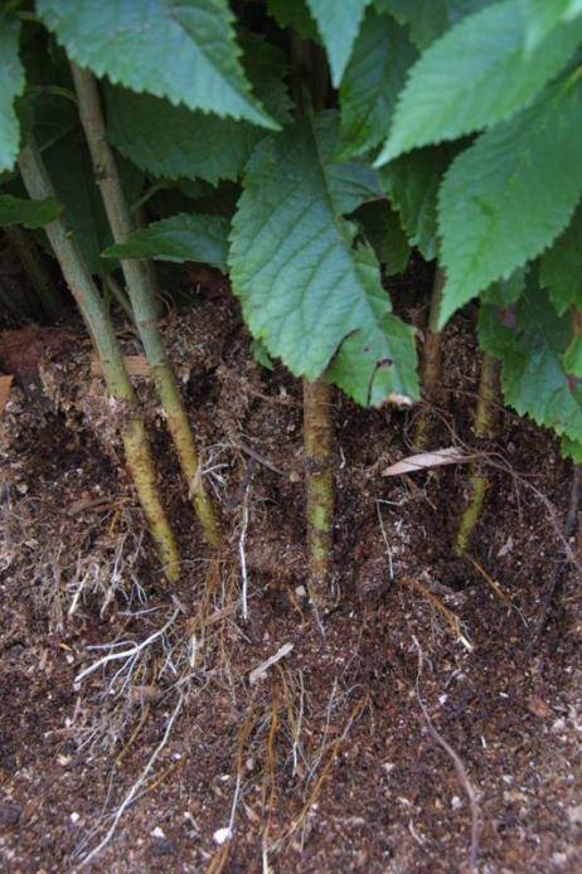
* **the wood chip near [428, 461] major axis length (centimeters):** 4
* **estimated width of the brown stem near [319, 488] (centimeters):** 1
* **the plant stem near [142, 297] measured width (centimeters):** 1
